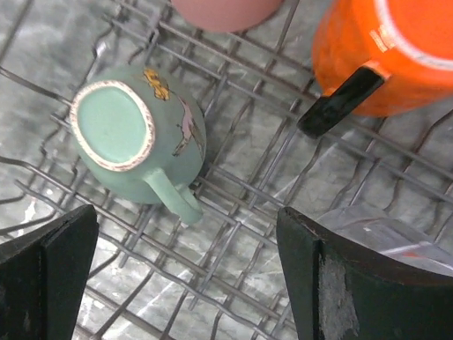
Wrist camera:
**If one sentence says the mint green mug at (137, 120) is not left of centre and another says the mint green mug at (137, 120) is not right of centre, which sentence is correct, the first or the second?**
the second

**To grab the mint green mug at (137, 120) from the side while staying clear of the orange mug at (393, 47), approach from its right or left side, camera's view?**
left

